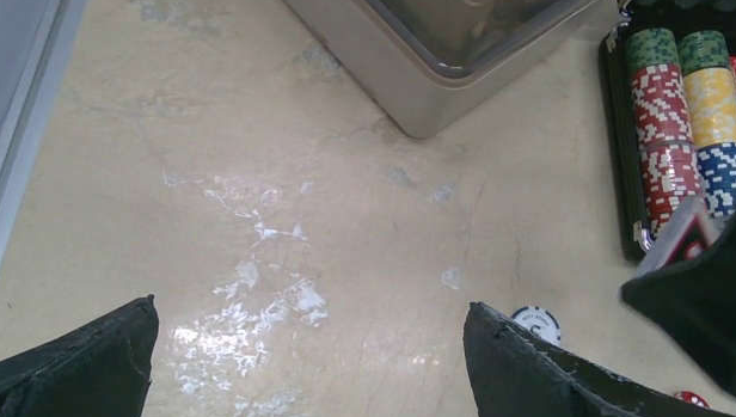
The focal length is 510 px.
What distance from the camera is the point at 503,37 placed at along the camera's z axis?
0.332m

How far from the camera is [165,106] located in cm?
41.7

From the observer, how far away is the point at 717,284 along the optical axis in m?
0.215

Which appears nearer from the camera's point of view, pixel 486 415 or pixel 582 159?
pixel 486 415

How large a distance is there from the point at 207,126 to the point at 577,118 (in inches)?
12.39

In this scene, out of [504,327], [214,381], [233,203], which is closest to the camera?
[504,327]

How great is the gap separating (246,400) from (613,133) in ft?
1.216

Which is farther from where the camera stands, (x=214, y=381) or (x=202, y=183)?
(x=202, y=183)

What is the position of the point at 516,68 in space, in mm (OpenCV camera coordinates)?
(117, -111, 418)

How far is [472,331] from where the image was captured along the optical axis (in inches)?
5.38

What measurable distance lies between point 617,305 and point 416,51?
249 mm

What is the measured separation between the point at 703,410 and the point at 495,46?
286 millimetres

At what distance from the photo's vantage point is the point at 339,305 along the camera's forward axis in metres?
0.378

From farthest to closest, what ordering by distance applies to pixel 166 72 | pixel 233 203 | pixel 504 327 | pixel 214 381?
pixel 166 72 > pixel 233 203 > pixel 214 381 > pixel 504 327

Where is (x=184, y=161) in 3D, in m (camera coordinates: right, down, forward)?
(-0.147, -0.037, 0.402)

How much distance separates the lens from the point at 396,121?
0.435 m

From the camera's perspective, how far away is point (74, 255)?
1.208 ft

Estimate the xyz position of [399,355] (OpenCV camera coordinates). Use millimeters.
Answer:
(22, 107, 371)

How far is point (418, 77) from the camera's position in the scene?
33.1 cm

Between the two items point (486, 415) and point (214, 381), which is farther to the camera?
point (214, 381)

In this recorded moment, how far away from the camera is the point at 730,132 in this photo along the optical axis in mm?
410

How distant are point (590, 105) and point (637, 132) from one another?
2.06 inches

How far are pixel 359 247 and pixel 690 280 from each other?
22.2 centimetres
